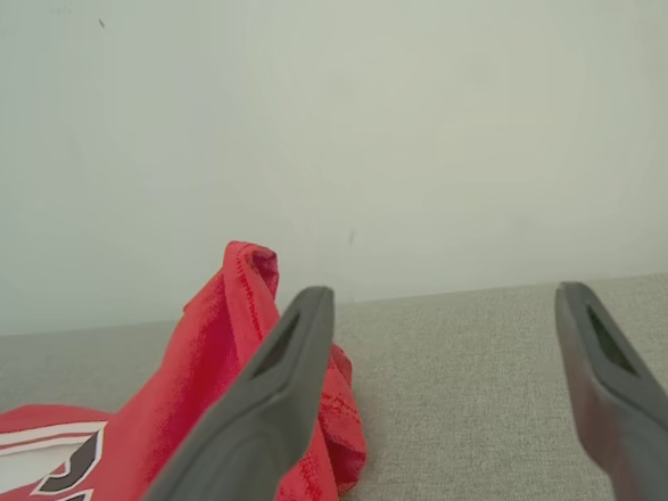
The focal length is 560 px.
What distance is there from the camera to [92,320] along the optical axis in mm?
713

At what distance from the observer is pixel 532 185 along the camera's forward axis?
1.659 ft

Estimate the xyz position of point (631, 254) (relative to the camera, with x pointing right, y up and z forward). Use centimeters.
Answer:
(29.2, -0.5, 50.6)

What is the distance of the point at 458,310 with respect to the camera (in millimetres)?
400

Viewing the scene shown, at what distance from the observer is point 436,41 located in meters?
0.479

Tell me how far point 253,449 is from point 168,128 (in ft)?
1.789

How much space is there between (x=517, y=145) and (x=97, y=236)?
454 millimetres

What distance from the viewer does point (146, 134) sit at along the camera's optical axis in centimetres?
59.5

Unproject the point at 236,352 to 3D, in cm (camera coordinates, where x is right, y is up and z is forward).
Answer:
(-4.3, -4.7, 27.2)

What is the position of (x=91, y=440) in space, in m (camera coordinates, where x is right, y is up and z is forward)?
(-0.107, -0.086, 0.281)

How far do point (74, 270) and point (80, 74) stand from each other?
21.9 centimetres

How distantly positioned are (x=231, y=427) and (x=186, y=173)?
1.786 feet

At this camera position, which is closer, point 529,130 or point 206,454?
point 206,454

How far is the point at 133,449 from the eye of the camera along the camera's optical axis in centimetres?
25.1

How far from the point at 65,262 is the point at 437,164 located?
16.90 inches

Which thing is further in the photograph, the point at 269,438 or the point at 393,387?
the point at 393,387

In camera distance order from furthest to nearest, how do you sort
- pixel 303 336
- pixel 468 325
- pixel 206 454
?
pixel 468 325
pixel 303 336
pixel 206 454

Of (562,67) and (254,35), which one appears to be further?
(254,35)

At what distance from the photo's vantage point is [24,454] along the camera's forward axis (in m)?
0.324

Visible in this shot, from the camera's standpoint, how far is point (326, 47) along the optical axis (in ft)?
1.671

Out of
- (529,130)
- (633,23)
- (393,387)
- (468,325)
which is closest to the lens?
(393,387)

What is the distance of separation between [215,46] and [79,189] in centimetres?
22.1

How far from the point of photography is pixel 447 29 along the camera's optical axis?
1.548 feet
